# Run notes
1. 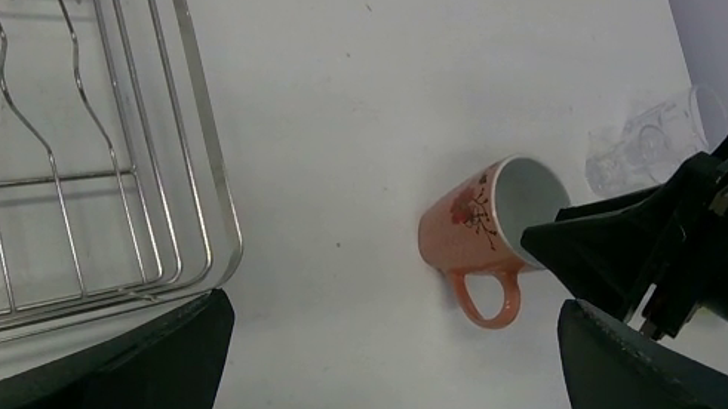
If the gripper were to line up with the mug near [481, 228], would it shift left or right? Right!
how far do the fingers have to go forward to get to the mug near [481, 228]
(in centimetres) About 16.9 cm along the axis.
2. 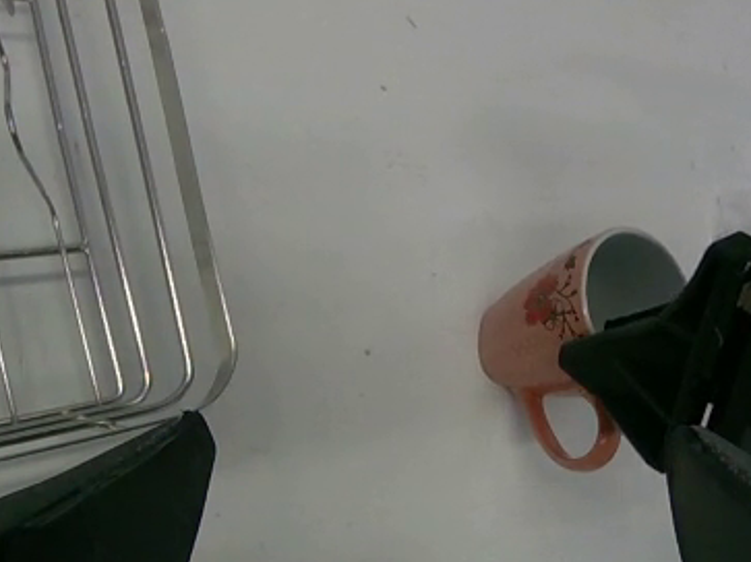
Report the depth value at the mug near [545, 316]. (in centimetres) That's 39.9 cm.
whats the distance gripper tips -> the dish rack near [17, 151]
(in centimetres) It's 28.3 cm.
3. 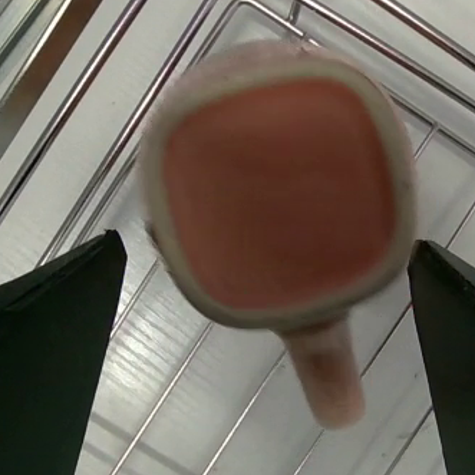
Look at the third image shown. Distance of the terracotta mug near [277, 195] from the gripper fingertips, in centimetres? Close to 4.6 cm.
